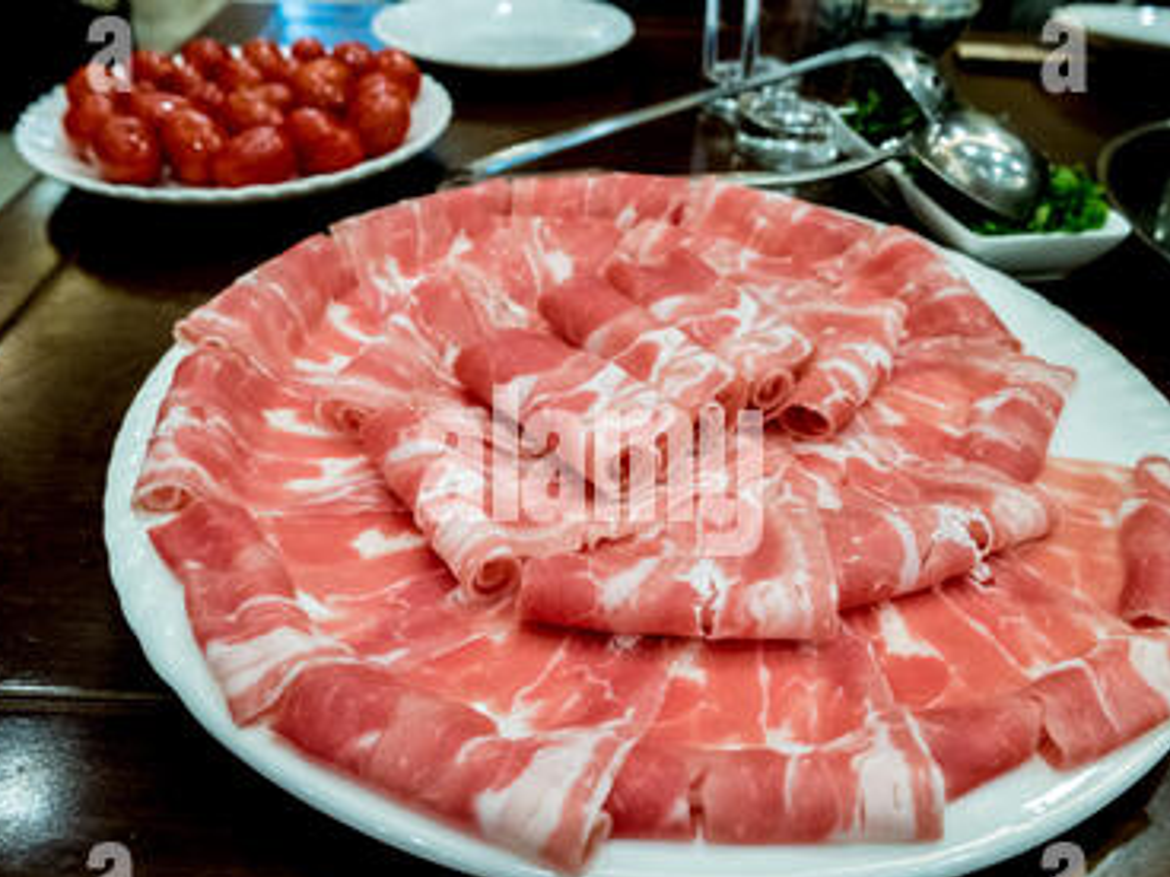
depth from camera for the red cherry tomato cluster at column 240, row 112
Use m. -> 0.603 m
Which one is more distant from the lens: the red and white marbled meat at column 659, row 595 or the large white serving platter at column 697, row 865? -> The red and white marbled meat
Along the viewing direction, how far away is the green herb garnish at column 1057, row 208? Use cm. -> 56.3 cm
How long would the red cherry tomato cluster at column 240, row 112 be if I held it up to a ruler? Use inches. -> 6.6 in
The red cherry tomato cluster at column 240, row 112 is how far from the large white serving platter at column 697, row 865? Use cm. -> 44.4 cm
